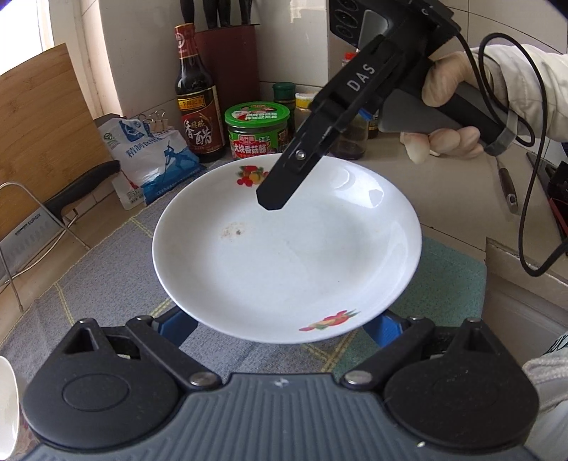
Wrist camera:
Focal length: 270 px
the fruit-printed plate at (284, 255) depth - 6.9 inches
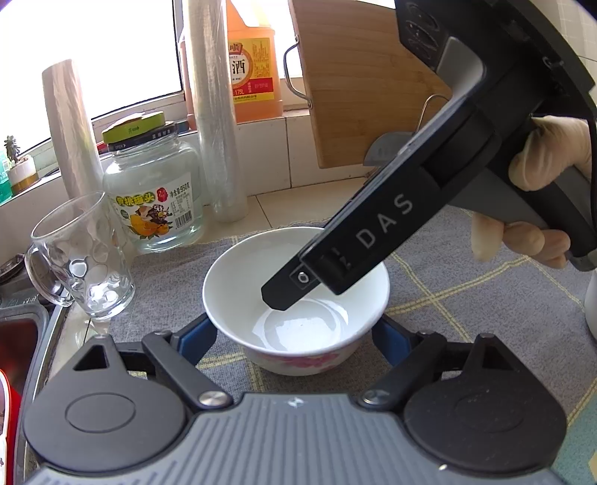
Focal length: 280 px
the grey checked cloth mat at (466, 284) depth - 8.4 inches
